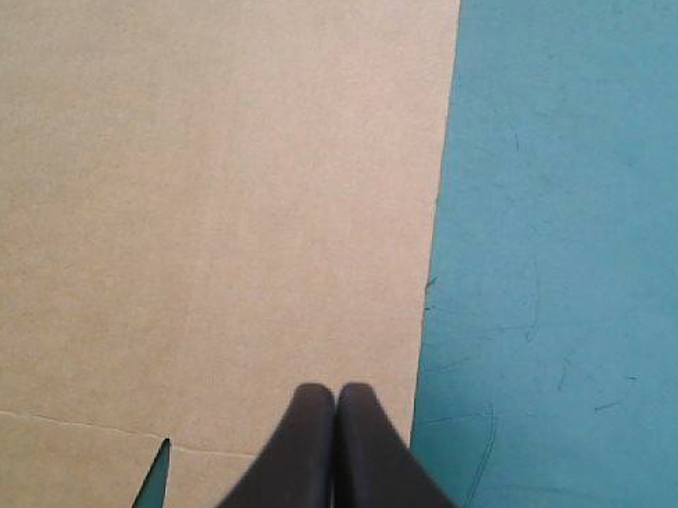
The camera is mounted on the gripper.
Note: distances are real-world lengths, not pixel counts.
The distance of the spot at pixel (630, 497) from the spot at pixel (506, 319) is about eight centimetres.
The distance of the spot at pixel (59, 376) from the spot at pixel (452, 224) is about eighteen centimetres.
The distance of the spot at pixel (432, 96) from the spot at pixel (329, 36) is about six centimetres.
The distance from the camera to the spot at pixel (452, 224) is thirty centimetres.
The depth of the spot at pixel (506, 319) is twenty-nine centimetres.
The spot at pixel (432, 96) has a depth from the camera of thirty-one centimetres.
The spot at pixel (329, 36) is at a depth of thirty-one centimetres.
Relative to the camera, the spot at pixel (630, 497) sits at a depth of twenty-seven centimetres.
